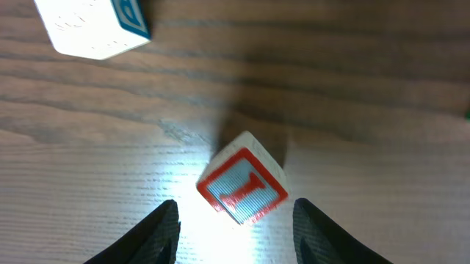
The sideways correction needed to align the end effector with the block at column 97, row 28 is 5.4 cm to the left.
The approach depth from the fingertips to the block at column 97, row 28 is about 3.1 cm.
The up/down offset of the block at column 97, row 28 from the tool axis, in the tool frame, is 6.9 cm up.
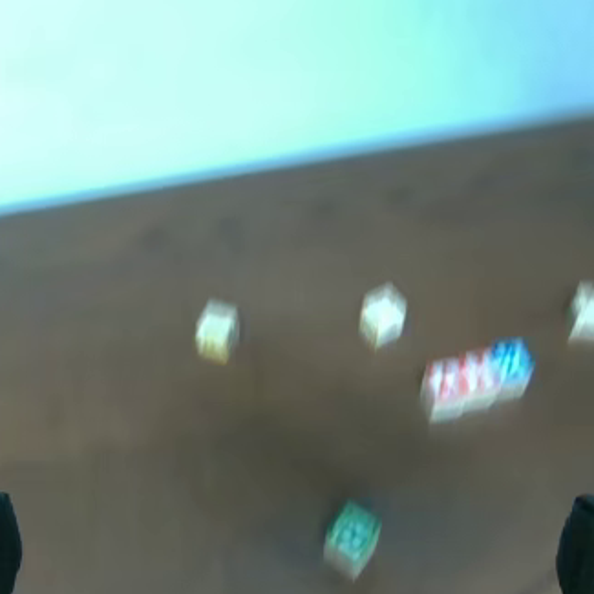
The sideways correction needed to align the end effector with the block at column 350, row 541 is 4.7 cm to the right.
The approach depth from the fingertips to the block at column 350, row 541 is about 23.9 cm.
The up/down offset of the block at column 350, row 541 from the tool axis, in the tool frame, is 26.0 cm down.
